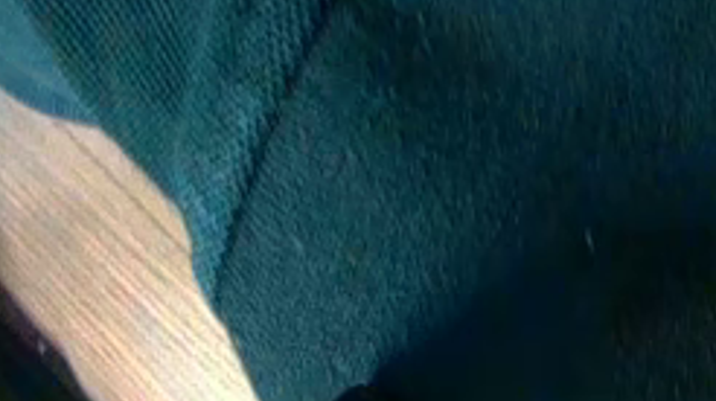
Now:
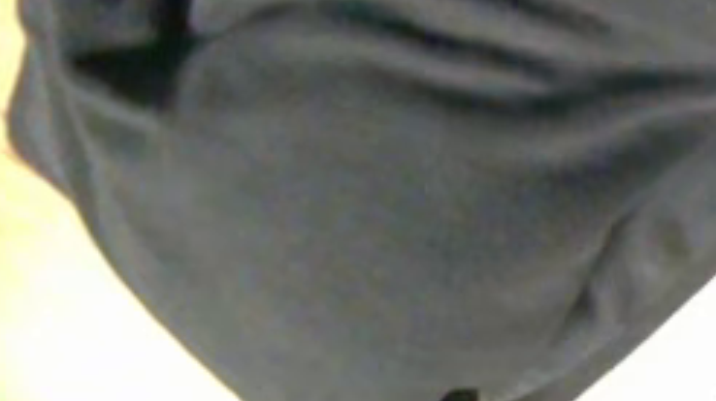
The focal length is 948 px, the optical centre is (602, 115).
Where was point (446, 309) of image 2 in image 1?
out of view
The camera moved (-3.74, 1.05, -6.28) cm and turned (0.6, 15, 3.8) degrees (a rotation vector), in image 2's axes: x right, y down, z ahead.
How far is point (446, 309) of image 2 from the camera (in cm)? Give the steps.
Same point in image 1: out of view, so can't triangulate
Depth: about 19.5 cm
